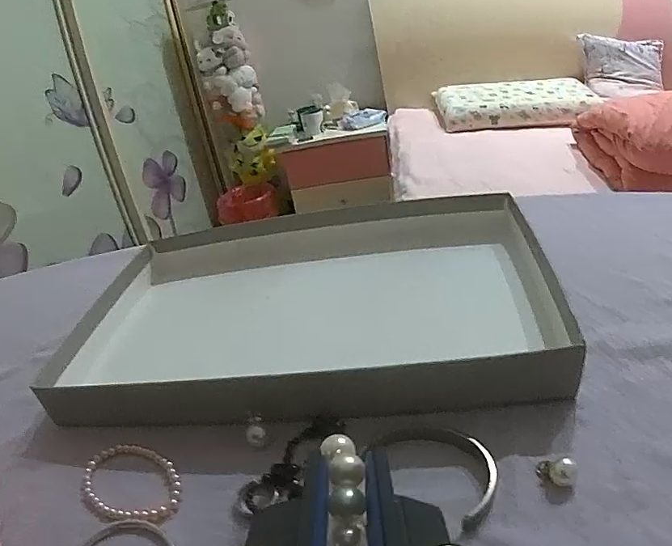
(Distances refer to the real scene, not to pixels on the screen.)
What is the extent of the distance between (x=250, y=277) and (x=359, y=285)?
0.102 m

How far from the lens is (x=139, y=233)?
1.698 m

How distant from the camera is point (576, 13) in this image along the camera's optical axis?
1.836 meters

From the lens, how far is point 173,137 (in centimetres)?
203.3

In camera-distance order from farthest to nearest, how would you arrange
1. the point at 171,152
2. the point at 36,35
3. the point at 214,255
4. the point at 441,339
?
1. the point at 171,152
2. the point at 36,35
3. the point at 214,255
4. the point at 441,339

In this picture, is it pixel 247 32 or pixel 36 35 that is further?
pixel 247 32

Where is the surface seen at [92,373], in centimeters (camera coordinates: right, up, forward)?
(-18.1, -6.9, 33.2)

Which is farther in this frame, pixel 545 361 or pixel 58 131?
pixel 58 131

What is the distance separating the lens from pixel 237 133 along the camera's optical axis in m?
2.225

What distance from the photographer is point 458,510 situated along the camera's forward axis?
0.621 feet

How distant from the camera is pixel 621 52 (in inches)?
70.61

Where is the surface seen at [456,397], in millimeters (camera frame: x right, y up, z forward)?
(59, -60, 234)

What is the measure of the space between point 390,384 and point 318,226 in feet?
0.702

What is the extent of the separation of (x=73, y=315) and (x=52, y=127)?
1.148m

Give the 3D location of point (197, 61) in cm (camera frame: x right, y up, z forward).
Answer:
(-62.3, 97.8, 207.1)

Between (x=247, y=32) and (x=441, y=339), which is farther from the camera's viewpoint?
(x=247, y=32)

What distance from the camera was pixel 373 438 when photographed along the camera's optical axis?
23.4 centimetres

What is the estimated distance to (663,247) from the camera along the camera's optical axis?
34.3 cm

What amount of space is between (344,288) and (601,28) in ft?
7.275

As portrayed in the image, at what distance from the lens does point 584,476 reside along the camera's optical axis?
0.188 m

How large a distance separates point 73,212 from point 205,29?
45.22 inches

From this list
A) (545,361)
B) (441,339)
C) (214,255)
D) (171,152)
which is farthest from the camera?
(171,152)

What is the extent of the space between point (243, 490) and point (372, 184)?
192.5 cm
